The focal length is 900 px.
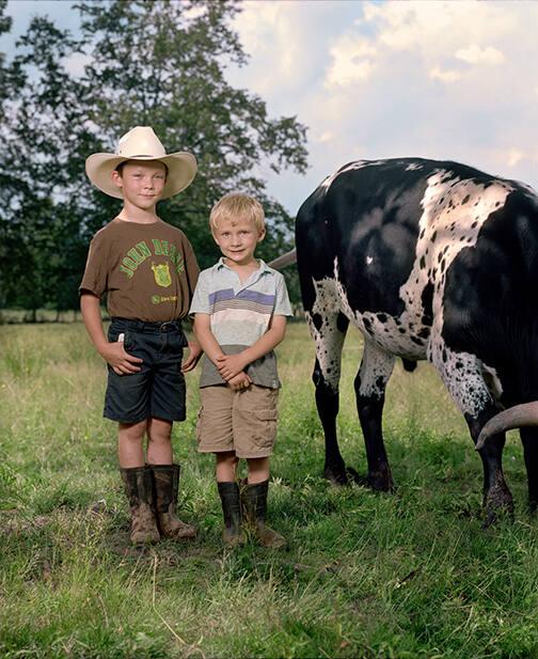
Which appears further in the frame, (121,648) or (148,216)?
(148,216)

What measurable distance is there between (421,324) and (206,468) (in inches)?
76.7

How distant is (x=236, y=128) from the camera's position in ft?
81.5

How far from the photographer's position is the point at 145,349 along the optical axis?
454cm

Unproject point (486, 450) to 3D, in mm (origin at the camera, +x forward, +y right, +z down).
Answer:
(4855, 1176, 653)

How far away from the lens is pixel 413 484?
616 centimetres

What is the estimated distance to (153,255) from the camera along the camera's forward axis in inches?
178

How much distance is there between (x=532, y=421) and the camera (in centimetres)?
393

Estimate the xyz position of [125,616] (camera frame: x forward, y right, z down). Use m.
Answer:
(3.37, -0.54, 1.08)

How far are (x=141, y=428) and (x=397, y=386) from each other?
234 inches

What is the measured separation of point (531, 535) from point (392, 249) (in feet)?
6.40

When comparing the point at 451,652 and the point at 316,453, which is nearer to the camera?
the point at 451,652

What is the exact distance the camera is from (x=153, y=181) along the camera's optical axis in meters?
4.57

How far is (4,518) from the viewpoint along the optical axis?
16.8ft

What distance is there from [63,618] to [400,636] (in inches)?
49.2

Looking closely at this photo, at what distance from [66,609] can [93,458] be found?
349 cm

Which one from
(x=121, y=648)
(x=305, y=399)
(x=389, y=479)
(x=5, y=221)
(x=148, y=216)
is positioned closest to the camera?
(x=121, y=648)

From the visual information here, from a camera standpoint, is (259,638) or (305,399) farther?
(305,399)

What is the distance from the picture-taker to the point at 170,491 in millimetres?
4781

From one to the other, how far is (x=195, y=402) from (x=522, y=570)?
493 cm

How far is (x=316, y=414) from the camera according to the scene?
8031mm

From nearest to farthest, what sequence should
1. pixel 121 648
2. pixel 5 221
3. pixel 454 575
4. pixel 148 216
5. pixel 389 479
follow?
1. pixel 121 648
2. pixel 454 575
3. pixel 148 216
4. pixel 389 479
5. pixel 5 221

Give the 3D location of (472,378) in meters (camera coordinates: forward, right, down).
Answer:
(4.88, 1.11, 0.27)
